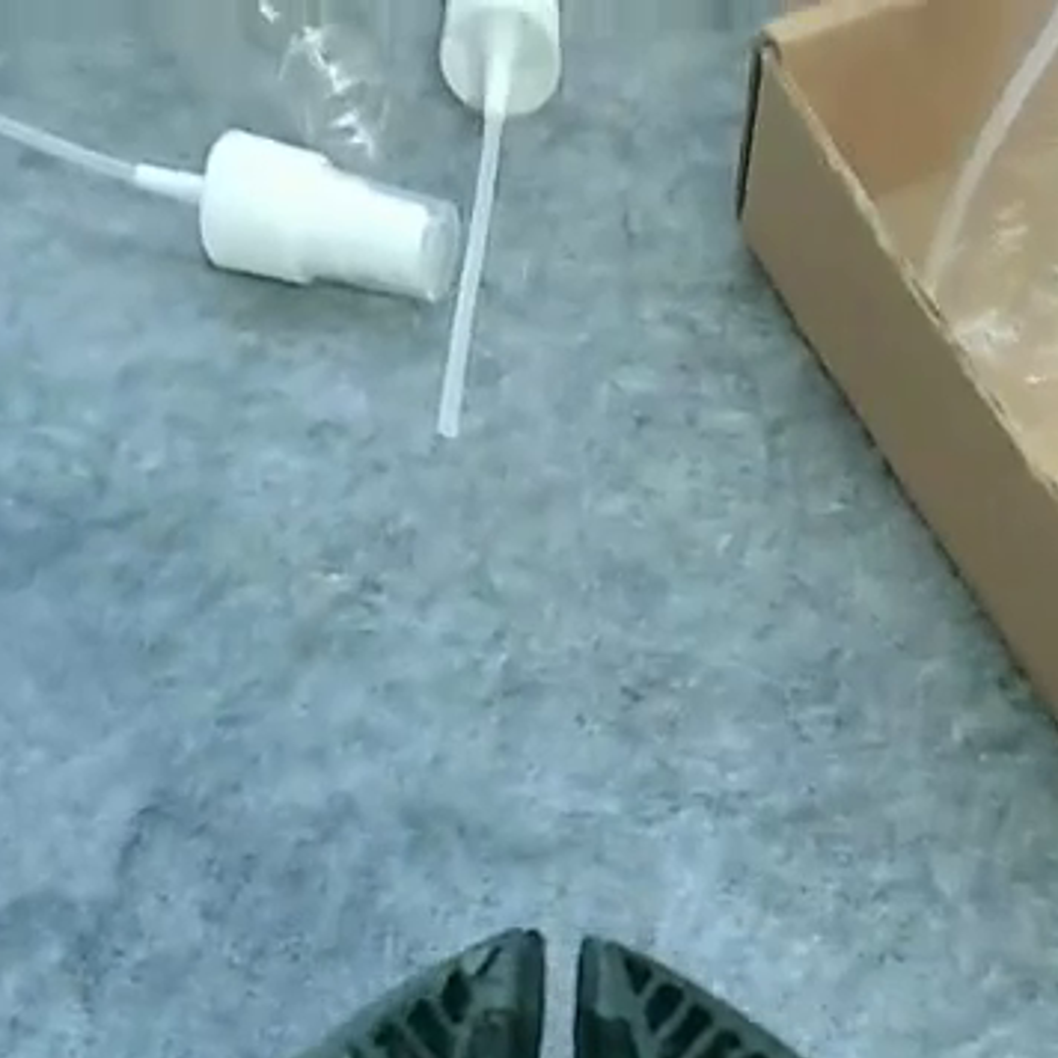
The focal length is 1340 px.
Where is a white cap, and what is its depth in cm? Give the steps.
Pixel: (280, 215)
Edge pixels: (202, 192), (456, 256)
Size in pixels = sqrt((456 - 202)**2 + (256 - 192)**2) = 262 px
Real size ~ 4.4 cm
Depth = focal length * real size / size in pixels = 1340 * 4.4 / 262 = 22.5 cm
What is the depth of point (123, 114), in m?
0.267
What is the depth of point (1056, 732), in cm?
21.2
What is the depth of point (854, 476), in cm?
23.2
